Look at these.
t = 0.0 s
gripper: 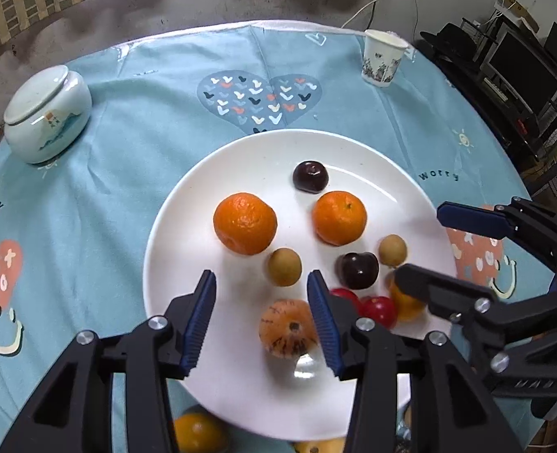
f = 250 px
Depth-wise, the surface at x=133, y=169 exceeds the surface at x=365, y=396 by 6.8 in.
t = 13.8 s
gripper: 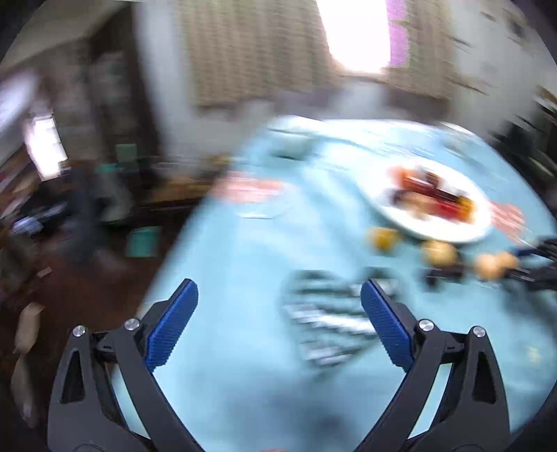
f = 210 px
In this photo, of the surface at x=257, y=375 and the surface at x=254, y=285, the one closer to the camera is the surface at x=257, y=375.
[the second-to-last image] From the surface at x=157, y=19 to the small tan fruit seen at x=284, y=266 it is 37.8 in.
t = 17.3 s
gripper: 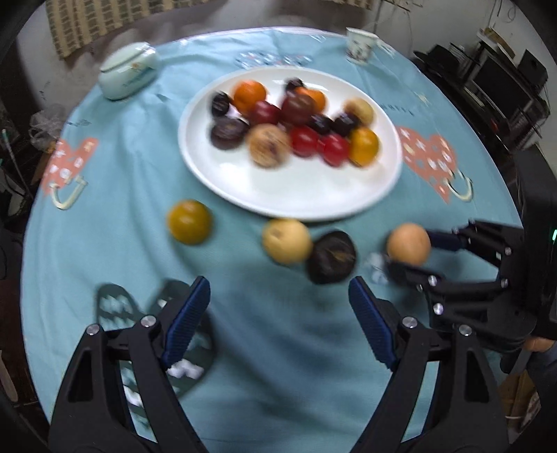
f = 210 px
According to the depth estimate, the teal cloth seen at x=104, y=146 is 8.9 in from the camera.
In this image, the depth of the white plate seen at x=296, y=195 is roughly 8.2 in.
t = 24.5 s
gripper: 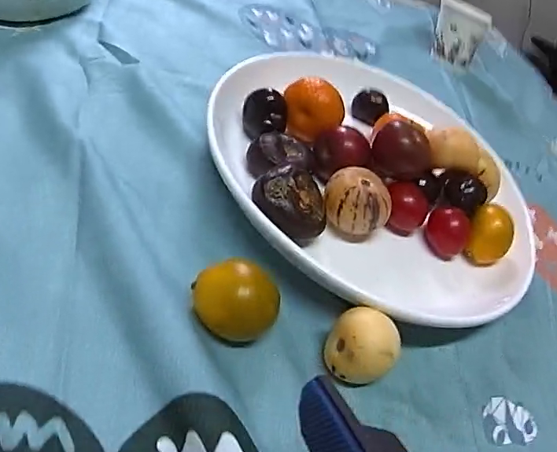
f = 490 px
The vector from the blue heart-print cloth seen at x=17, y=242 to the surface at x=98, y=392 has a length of 3.7 in.
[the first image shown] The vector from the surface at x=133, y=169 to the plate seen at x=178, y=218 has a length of 3.8 in.
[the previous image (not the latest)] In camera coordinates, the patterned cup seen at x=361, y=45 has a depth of 12.9 in.
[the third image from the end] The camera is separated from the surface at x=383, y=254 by 10.9 in.
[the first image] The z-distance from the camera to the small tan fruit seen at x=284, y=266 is 6.9 in.
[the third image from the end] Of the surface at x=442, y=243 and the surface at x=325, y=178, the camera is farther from the surface at x=325, y=178.
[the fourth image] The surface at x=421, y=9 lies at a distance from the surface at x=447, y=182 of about 19.4 in.
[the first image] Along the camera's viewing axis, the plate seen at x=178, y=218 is 7.2 in out.
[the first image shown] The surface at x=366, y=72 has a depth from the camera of 13.2 in.
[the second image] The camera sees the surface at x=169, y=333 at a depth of 2.9 in.
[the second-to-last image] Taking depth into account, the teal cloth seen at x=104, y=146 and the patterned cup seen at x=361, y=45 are 20.8 in apart.
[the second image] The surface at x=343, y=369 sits 6.8 in from the camera.
